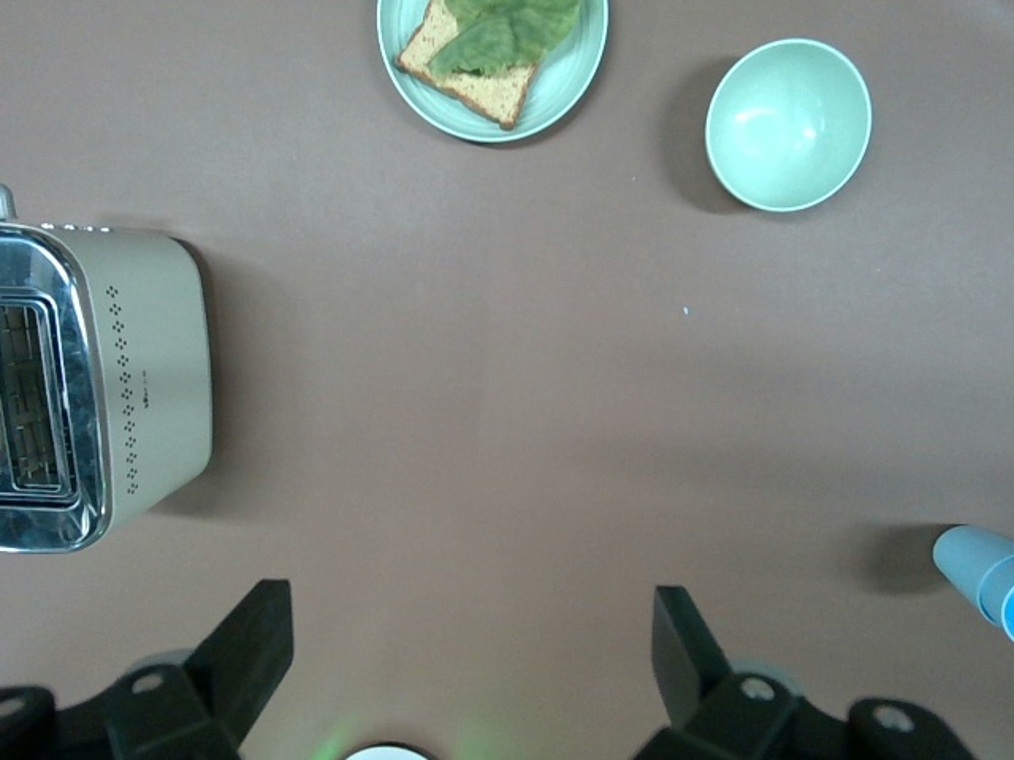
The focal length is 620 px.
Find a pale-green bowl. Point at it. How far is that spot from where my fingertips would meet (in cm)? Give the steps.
Where the fingertips would meet: at (473, 618), depth ≈ 16.4 cm
Pale-green bowl: at (789, 114), depth ≈ 53.5 cm
Ahead = object depth − fingertip depth = 53.5 − 16.4 = 37.1 cm
Right of the fingertips ≈ 25.4 cm
Down from the fingertips ≈ -30.1 cm
Distance = √(ahead² + right² + down²) = √(37.1² + 25.4² + (-30.1)²) = 54.1 cm
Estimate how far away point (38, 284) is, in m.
0.427
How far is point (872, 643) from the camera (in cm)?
65.2
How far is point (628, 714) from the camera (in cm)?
68.2
